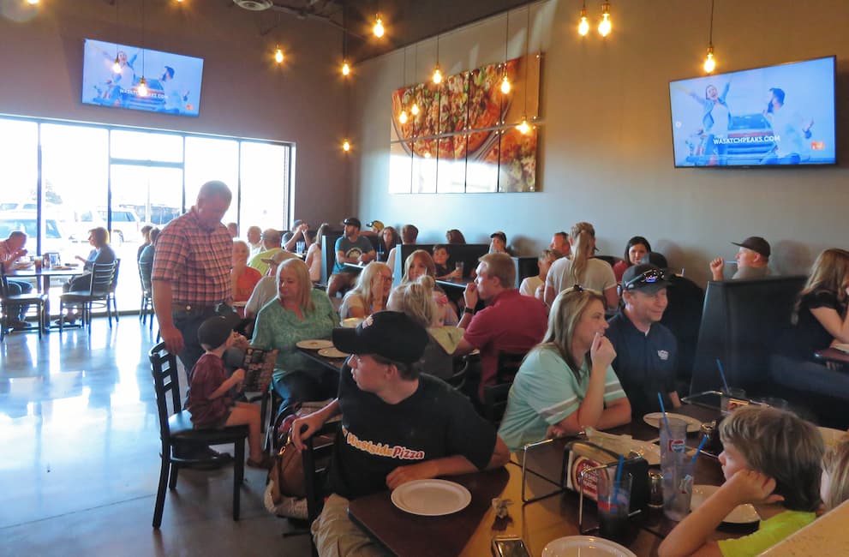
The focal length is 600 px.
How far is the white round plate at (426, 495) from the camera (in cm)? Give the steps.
Opposite edges: (390, 500), (471, 495)
Physical size ≈ 22.2 cm
Apparent size = sqrt((471 - 390)^2 + (500 - 495)^2) = 81 px
Depth = focal length * physical size / apparent size = 600 * 22.2 / 81 = 164.4 cm
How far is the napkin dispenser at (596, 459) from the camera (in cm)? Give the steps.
Opposite edges: (565, 469), (650, 489)
Physical size ≈ 23.0 cm
Apparent size = sqrt((650 - 565)^2 + (489 - 469)^2) = 87 px
Depth = focal length * physical size / apparent size = 600 * 23.0 / 87 = 158.6 cm
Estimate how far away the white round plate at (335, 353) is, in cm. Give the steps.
Opposite edges: (317, 352), (349, 355)
Physical size ≈ 18.9 cm
Apparent size = sqrt((349 - 317)^2 + (355 - 352)^2) = 32 px
Depth = focal length * physical size / apparent size = 600 * 18.9 / 32 = 354.4 cm
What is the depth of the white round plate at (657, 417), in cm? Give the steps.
Opposite edges: (643, 417), (701, 425)
Physical size ≈ 22.2 cm
Apparent size = sqrt((701 - 643)^2 + (425 - 417)^2) = 59 px
Depth = focal length * physical size / apparent size = 600 * 22.2 / 59 = 225.8 cm
